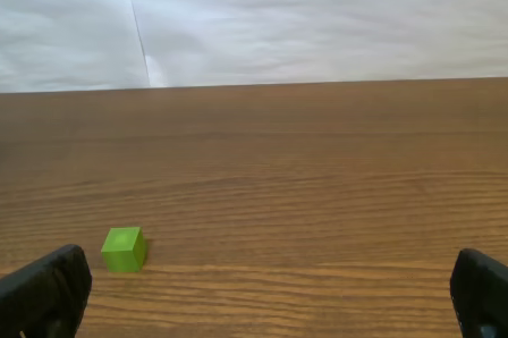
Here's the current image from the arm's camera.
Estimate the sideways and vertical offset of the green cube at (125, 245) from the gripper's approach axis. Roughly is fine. 12 cm left / 14 cm down
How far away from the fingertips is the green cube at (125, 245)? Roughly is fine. Approximately 25 cm
